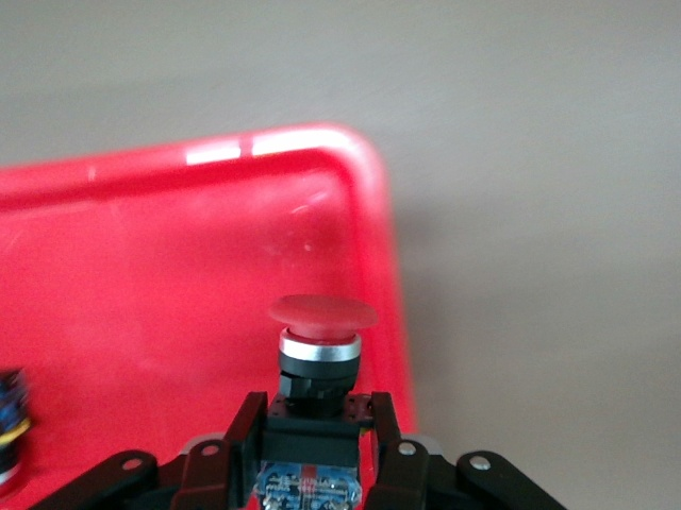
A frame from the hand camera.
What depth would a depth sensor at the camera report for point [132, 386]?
about 27.3 centimetres

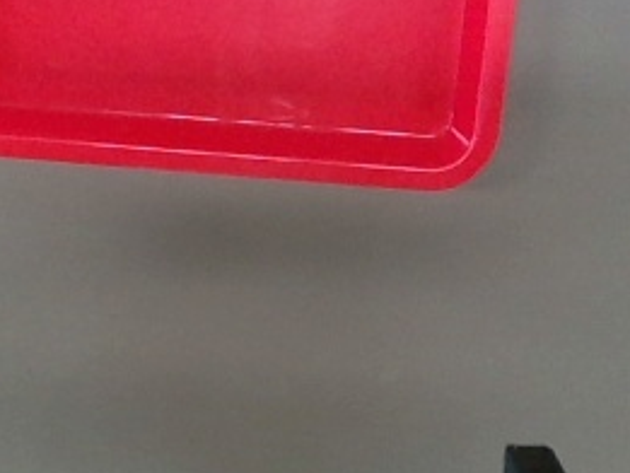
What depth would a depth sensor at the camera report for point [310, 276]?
about 58.6 centimetres

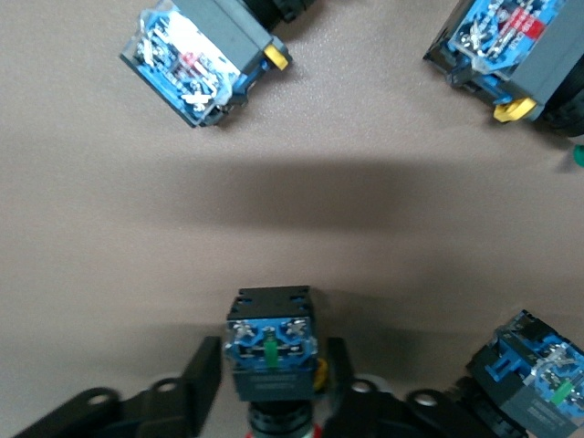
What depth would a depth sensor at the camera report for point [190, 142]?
about 14.8 centimetres

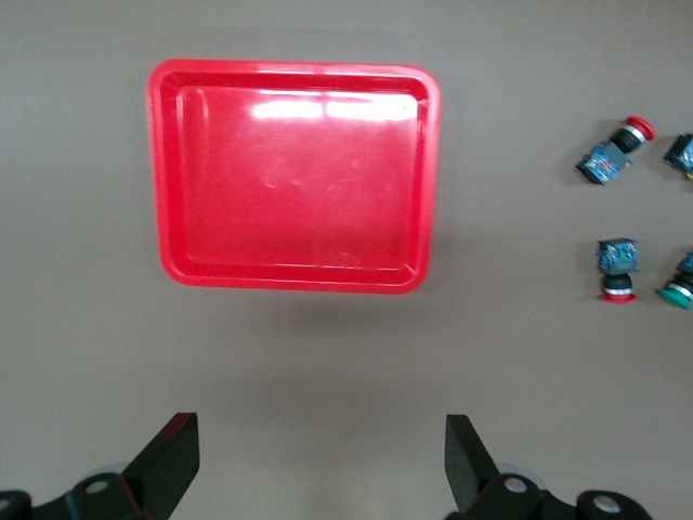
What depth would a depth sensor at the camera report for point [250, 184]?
about 52.1 centimetres

